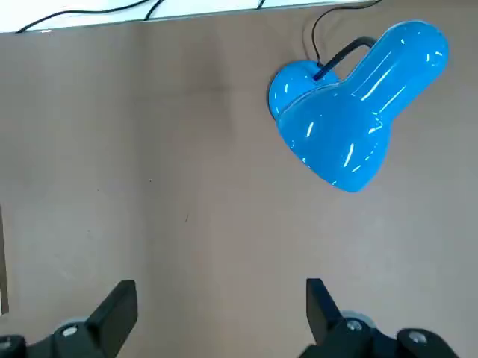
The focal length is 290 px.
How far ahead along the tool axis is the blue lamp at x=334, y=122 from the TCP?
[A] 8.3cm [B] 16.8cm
[A] 8.3cm
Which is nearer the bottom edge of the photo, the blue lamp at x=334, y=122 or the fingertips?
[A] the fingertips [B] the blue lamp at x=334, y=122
[A] the fingertips
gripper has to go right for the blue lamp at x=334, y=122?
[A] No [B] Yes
[B] Yes
